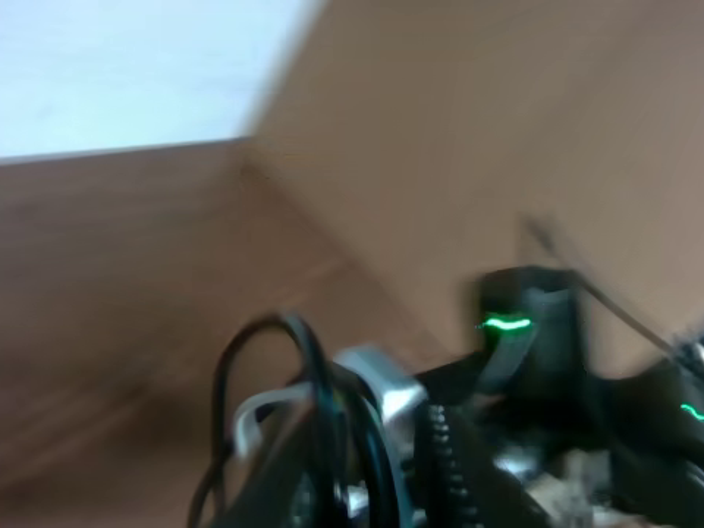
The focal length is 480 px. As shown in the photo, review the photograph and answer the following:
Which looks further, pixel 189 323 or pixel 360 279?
pixel 360 279

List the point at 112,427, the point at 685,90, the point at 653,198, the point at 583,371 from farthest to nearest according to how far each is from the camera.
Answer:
the point at 653,198, the point at 685,90, the point at 112,427, the point at 583,371

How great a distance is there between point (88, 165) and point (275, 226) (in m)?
0.285

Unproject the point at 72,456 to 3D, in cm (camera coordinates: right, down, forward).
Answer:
(-23.5, 16.3, 41.6)

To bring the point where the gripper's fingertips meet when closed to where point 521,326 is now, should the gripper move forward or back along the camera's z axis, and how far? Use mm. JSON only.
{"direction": "forward", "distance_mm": 148}

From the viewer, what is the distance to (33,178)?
59.2 cm

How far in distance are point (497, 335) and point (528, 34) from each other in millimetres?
617

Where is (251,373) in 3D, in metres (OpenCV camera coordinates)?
(-0.120, 0.132, 0.583)

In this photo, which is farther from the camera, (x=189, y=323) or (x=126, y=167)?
(x=126, y=167)

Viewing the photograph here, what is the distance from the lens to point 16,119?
0.562 meters

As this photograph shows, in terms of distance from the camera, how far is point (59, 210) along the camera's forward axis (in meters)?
0.583

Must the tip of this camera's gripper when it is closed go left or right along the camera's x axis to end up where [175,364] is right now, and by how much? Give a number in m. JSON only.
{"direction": "left", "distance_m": 0.197}

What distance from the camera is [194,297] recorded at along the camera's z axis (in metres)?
0.613

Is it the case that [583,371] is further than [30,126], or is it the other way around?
[30,126]

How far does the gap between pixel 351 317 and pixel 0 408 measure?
468mm

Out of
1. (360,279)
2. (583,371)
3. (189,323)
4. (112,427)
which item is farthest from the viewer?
(360,279)

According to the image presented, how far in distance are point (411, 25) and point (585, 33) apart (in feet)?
0.880

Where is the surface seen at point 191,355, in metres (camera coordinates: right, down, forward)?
(-0.181, 0.104, 0.552)

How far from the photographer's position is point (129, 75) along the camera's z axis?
0.632m

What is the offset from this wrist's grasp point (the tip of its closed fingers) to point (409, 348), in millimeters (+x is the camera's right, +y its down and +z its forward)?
(95, 111, 719)

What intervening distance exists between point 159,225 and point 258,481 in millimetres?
652

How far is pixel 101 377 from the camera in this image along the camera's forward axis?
0.476 meters

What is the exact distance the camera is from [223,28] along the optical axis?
694 millimetres

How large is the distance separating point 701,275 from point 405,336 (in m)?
0.472

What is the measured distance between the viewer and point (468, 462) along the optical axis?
0.229ft

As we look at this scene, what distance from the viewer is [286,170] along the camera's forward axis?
966 mm

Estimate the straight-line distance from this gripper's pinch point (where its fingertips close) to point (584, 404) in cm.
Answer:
20.1
